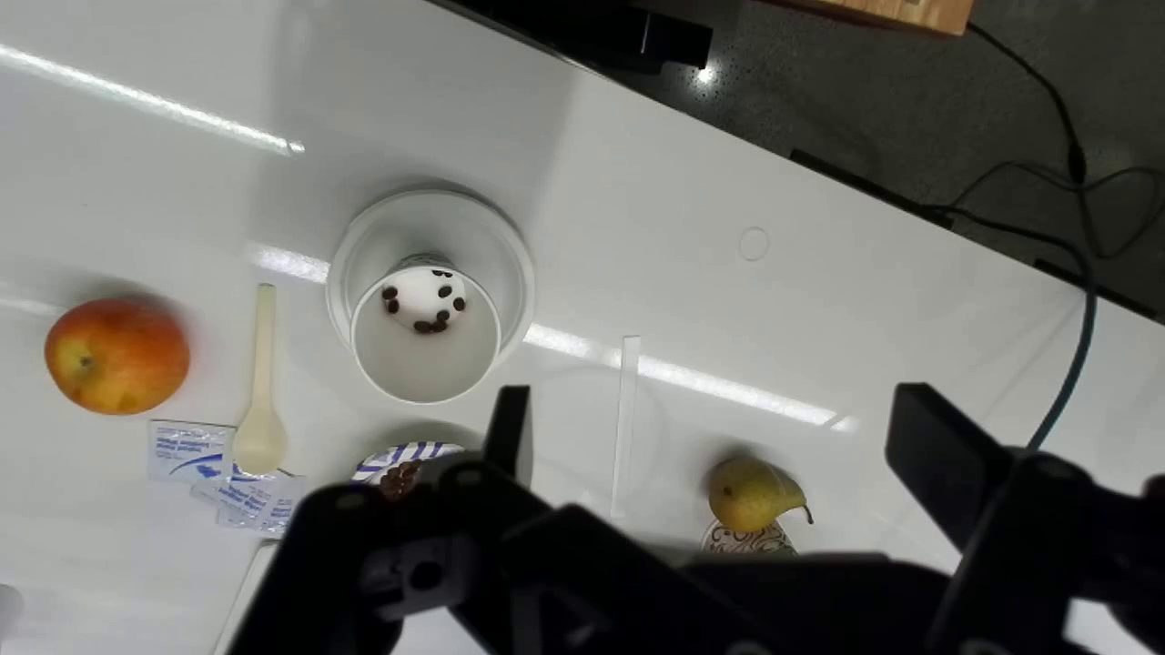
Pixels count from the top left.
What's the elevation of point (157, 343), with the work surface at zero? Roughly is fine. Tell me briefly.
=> Relative to the work surface, the height of point (157, 343) is 41 millimetres.
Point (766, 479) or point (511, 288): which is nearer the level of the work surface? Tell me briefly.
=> Of point (766, 479) and point (511, 288), point (511, 288) is lower.
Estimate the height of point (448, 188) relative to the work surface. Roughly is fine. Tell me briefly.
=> Relative to the work surface, the height of point (448, 188) is 0 millimetres.
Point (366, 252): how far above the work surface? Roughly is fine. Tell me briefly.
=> Measured up from the work surface, point (366, 252) is at 18 millimetres.
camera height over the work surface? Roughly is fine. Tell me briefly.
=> The lens's height over the work surface is 496 millimetres.
